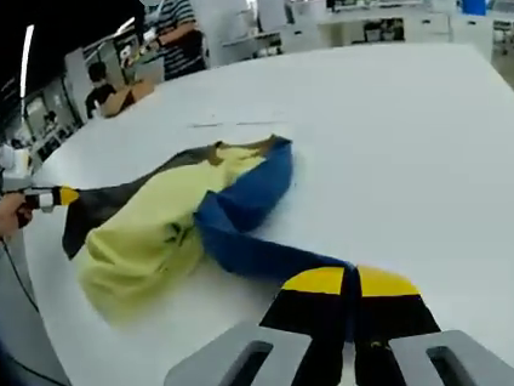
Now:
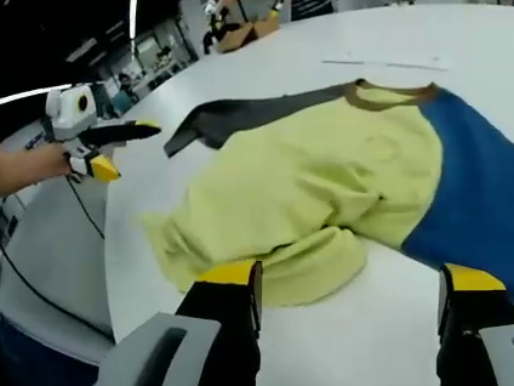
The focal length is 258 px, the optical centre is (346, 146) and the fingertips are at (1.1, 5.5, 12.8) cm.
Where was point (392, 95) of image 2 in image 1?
[241, 151]
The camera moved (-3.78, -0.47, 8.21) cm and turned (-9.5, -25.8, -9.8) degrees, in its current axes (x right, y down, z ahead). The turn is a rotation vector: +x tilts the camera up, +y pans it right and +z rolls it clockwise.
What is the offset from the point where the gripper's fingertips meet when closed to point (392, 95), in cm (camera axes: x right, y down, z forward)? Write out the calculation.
In image 1: (241, 151)
Lens distortion: too large to triangulate
Depth ≈ 32.0 cm
Right of the camera ≈ 5.8 cm
Down from the camera ≈ -6.5 cm
Offset = (right, down, depth) − fingertips = (5.8, -6.5, 32.0) − (1.1, 5.5, 12.8) = (4.7, -12.0, 19.2) cm
Would the fingertips close on that exact spot? no
